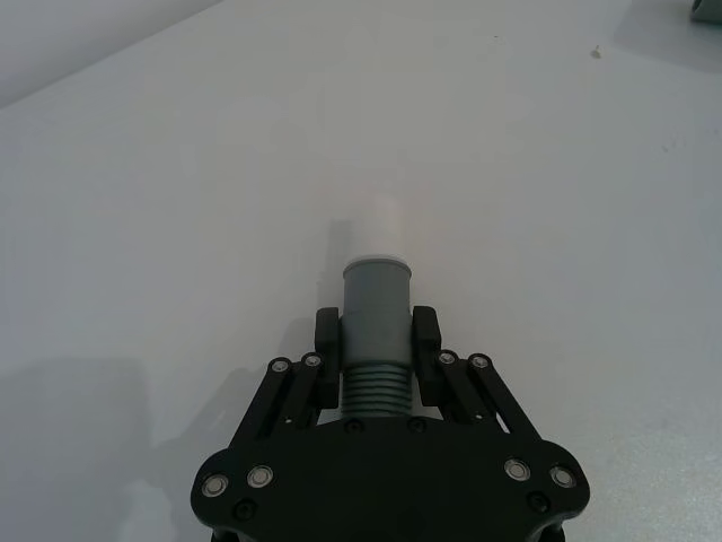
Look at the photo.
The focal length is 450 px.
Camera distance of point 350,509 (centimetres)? 8 cm.
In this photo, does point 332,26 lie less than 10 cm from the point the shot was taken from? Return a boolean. False
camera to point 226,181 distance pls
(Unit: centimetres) 23 cm.
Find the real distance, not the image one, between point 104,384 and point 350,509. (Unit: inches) 6 in.
